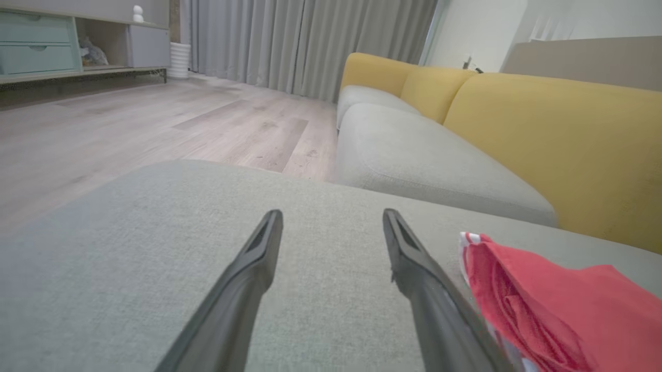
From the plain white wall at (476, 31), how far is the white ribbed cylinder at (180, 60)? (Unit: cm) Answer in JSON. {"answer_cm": 286.0}
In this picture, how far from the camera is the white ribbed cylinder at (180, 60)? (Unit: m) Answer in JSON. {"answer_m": 2.641}
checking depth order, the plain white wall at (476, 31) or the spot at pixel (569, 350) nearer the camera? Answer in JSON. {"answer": "spot at pixel (569, 350)"}
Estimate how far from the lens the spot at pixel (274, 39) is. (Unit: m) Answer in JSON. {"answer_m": 3.192}
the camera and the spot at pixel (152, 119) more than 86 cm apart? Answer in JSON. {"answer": true}
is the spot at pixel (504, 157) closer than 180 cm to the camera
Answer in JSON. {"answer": true}
